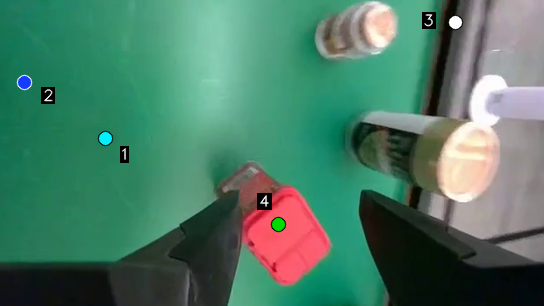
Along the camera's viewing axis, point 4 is 186 mm out.
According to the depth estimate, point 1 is 214 mm from the camera.
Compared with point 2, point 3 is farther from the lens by 104 mm.
